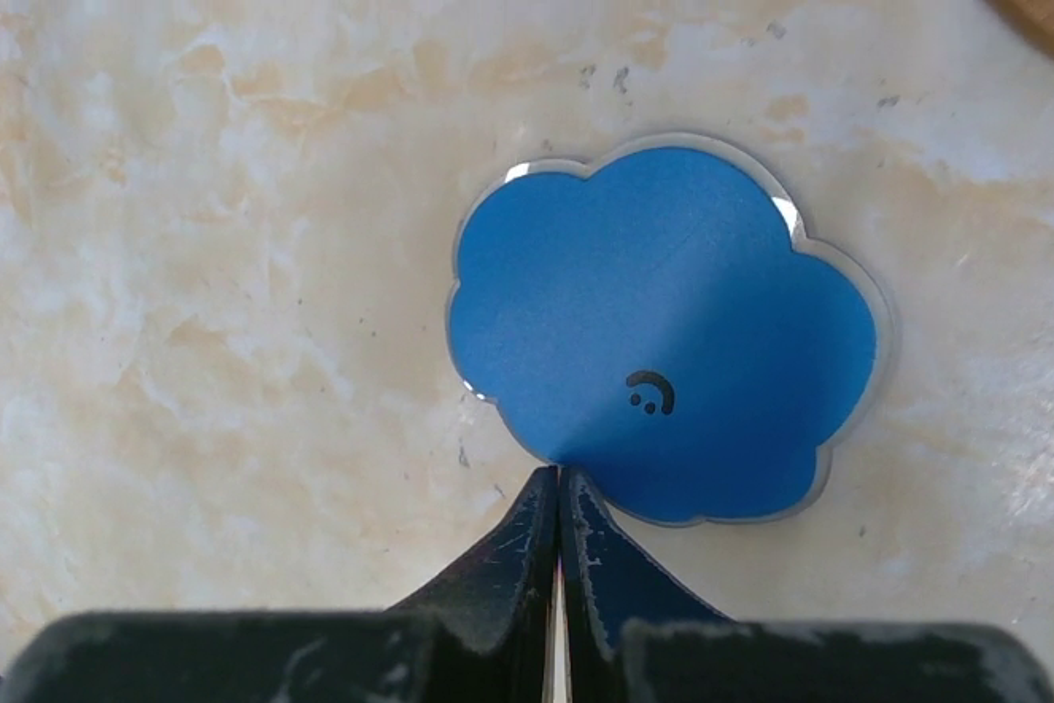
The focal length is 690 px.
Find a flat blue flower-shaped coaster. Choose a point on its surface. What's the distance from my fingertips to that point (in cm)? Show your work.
Where the fingertips would meet: pixel (560, 481), depth ≈ 14.9 cm
Flat blue flower-shaped coaster: pixel (665, 334), depth ≈ 13.3 cm
Forward = object depth - fingertip depth = 13.3 - 14.9 = -1.6 cm
Right of the fingertips ≈ 2.1 cm
Down from the fingertips ≈ -3.0 cm
Total distance = √(forward² + right² + down²) = √((-1.6)² + 2.1² + (-3.0)²) = 4.0 cm
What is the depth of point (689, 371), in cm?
13.3
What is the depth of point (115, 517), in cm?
22.0
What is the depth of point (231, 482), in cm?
19.5
